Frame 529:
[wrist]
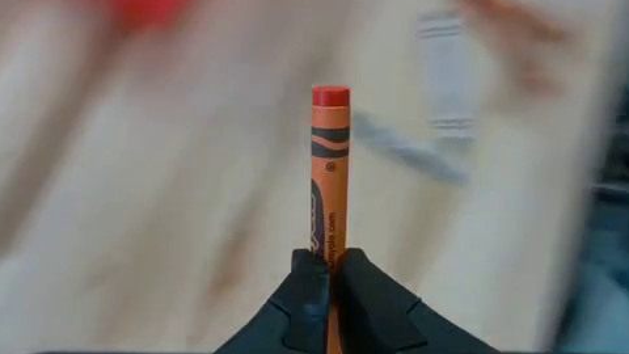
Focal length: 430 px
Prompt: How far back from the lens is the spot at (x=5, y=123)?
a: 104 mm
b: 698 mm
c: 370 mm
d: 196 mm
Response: d

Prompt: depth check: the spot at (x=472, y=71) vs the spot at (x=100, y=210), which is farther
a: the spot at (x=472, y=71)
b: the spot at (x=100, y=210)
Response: a

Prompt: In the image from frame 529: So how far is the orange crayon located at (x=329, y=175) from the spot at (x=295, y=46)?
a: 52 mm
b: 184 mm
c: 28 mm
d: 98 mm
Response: b

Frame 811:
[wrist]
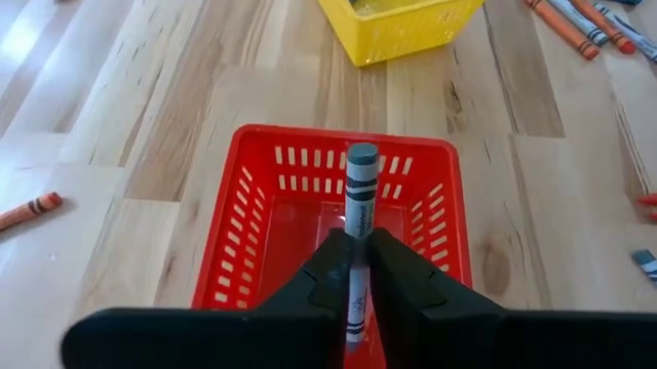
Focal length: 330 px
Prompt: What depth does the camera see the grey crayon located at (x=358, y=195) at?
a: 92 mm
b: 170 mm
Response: a

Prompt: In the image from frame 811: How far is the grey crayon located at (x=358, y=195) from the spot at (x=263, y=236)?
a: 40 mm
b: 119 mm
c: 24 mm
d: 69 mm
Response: b

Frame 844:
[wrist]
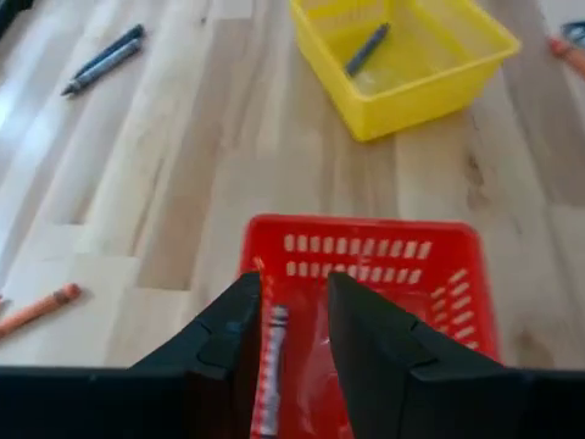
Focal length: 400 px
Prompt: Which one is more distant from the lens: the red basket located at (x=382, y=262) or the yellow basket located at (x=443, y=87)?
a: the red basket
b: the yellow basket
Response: b

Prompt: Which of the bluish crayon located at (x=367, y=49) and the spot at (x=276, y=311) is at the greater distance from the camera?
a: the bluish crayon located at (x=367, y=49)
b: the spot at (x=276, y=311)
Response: a

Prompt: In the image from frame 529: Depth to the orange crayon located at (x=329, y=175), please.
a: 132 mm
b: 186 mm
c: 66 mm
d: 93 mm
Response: d

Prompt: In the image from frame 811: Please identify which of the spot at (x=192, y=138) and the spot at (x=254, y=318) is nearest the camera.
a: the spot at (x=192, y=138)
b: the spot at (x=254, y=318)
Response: b

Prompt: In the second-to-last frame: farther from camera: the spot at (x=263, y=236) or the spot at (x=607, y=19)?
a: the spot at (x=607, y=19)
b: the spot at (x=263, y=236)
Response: a

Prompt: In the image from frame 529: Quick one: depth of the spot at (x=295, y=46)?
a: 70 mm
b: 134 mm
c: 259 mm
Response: c

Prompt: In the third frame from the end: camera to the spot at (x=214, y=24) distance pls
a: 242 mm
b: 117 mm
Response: a

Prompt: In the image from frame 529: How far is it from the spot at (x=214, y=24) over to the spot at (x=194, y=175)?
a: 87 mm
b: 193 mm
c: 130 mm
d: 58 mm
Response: a

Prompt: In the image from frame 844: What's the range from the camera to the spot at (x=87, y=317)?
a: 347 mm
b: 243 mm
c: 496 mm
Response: b

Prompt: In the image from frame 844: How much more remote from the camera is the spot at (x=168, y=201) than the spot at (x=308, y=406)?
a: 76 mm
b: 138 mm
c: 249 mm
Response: a

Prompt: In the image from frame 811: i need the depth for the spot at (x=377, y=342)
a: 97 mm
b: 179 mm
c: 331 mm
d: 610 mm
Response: b

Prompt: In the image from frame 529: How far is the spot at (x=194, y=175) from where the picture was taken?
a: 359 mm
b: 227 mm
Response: b

